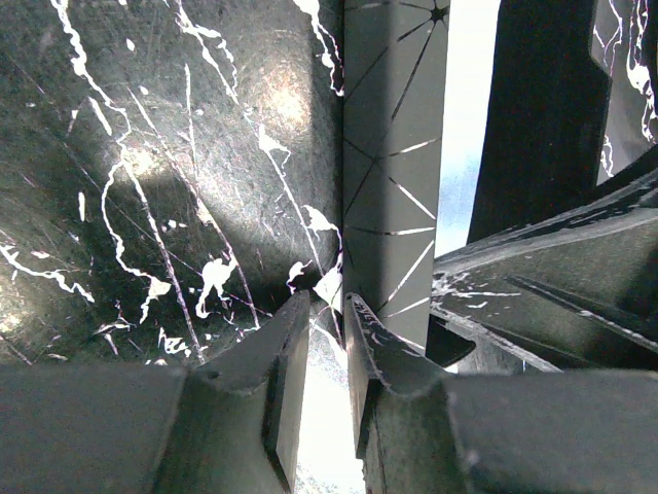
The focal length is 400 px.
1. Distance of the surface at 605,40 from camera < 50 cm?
yes
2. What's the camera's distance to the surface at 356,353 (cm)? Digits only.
10.6
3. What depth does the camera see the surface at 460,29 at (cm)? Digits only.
15.5
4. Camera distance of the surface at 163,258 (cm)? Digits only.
12.2
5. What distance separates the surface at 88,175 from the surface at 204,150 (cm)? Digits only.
3.2
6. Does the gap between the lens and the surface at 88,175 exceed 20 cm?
no
